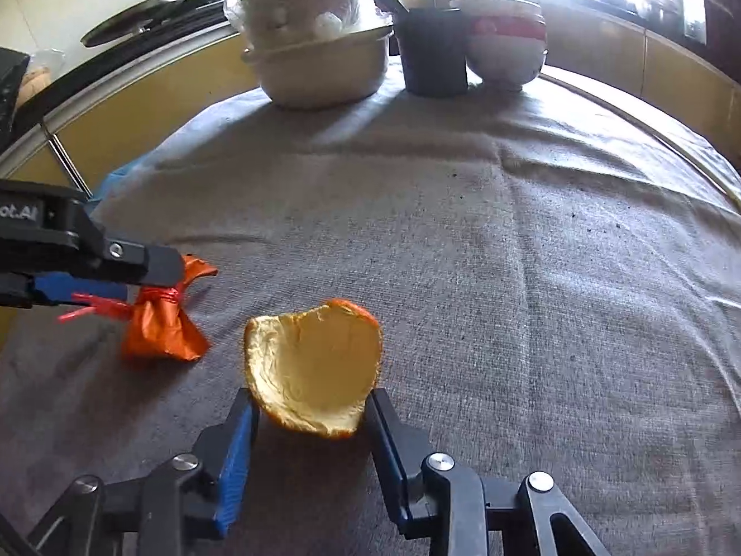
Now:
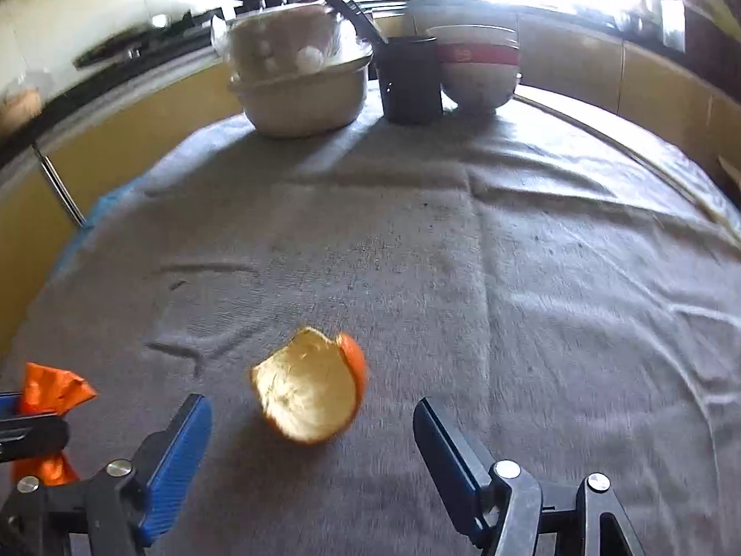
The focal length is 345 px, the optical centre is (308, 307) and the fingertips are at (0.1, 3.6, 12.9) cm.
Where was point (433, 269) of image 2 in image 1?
[465, 243]
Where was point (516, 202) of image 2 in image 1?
[550, 177]
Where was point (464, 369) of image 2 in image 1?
[502, 356]
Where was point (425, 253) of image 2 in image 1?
[456, 226]
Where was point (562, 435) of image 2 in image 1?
[605, 434]
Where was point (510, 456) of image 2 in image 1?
[551, 458]
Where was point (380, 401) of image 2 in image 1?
[407, 390]
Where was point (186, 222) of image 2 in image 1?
[197, 193]
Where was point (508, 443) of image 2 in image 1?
[549, 442]
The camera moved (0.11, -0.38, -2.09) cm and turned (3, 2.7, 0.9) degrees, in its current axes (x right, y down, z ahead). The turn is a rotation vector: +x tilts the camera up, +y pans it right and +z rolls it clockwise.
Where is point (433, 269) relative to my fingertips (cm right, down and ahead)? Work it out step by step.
Match in image 1: (465, 243)
Lens distortion: too large to triangulate
Depth ~ 19.5 cm
Right of the camera ~ 7.4 cm
Down from the camera ~ -2.2 cm
From the fingertips = (right, down, depth) - fingertips = (7.4, -2.2, 19.5) - (0.1, 3.6, 12.9) = (7.3, -5.8, 6.6) cm
Between the fingers? no
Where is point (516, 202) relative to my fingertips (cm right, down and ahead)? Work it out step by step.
Match in image 1: (550, 177)
Lens distortion: too large to triangulate
Depth ~ 21.9 cm
Right of the camera ~ 15.9 cm
Down from the camera ~ -8.0 cm
From the fingertips = (right, down, depth) - fingertips = (15.9, -8.0, 21.9) - (0.1, 3.6, 12.9) = (15.8, -11.6, 9.0) cm
Between the fingers? no
